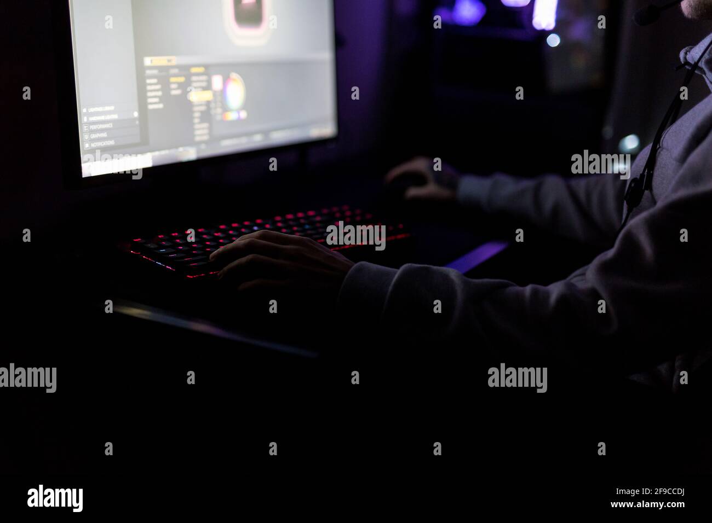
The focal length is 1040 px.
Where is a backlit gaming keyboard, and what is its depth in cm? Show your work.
Pixel: (228, 232)
Edges: (124, 250), (401, 224)
Apparent span = sqrt((401 - 124)^2 + (250 - 224)^2) = 278 px
Physical span: about 37.0 cm
Depth = focal length * physical span / apparent span = 1040 * 37.0 / 278 = 138.4 cm
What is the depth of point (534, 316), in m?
1.23
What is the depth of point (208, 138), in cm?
159.1
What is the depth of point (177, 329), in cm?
122.2
